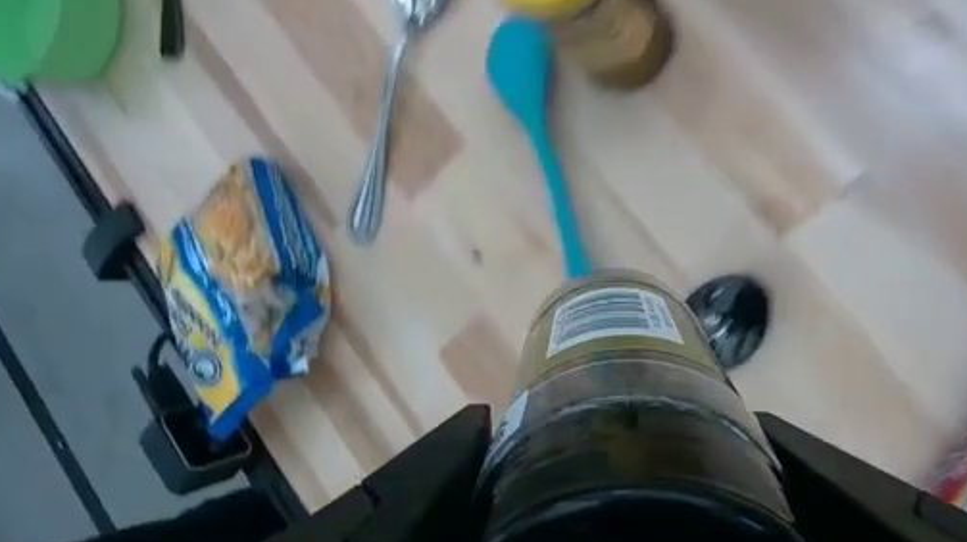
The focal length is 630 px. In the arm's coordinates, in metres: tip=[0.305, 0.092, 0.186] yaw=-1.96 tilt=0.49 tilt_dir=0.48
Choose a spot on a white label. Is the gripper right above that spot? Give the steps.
White label: pixel (612, 320)
Going straight down, the gripper lands at: (622, 436)
Offset right in the picture ≈ -0.002 m
Offset up in the picture ≈ 0.021 m
Picture right, in the arm's axes = (cos(yaw), sin(yaw)) = (cos(-1.96), sin(-1.96)) = (-0.379, -0.925)
Picture up, in the arm's axes = (-sin(yaw), cos(yaw)) = (0.925, -0.379)
Move = offset right * picture right + offset up * picture up = -0.002 * (-0.379, -0.925) + 0.021 * (0.925, -0.379) = (0.020, -0.006) m
Goal = tip + move = (0.305, 0.092) + (0.020, -0.006) = (0.325, 0.086) m
Distance to move = sqrt(0.020^2 + (-0.006)^2) = 0.021 m
Lined up (within 0.02 m)? 0.021 >= 0.02, so no
